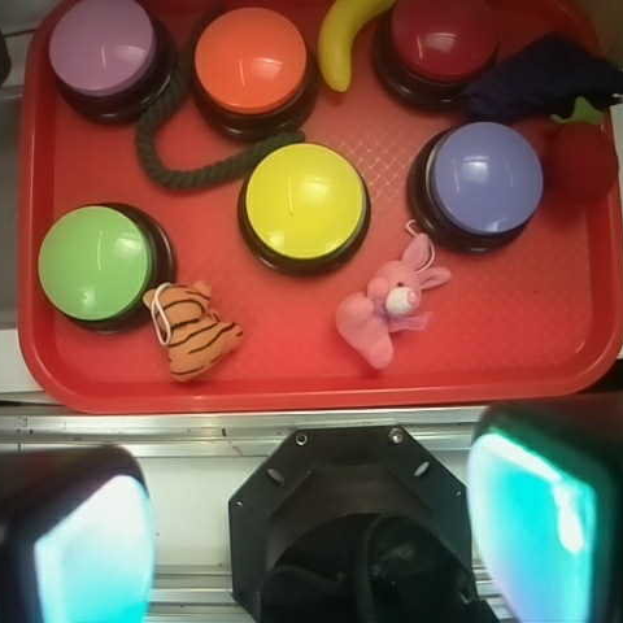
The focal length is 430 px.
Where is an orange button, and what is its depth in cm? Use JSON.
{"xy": [251, 64], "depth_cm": 26.1}
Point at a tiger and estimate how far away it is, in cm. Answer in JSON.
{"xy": [194, 334], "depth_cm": 25.4}
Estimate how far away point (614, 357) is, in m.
0.284
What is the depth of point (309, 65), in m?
0.273
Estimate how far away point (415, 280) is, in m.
0.271
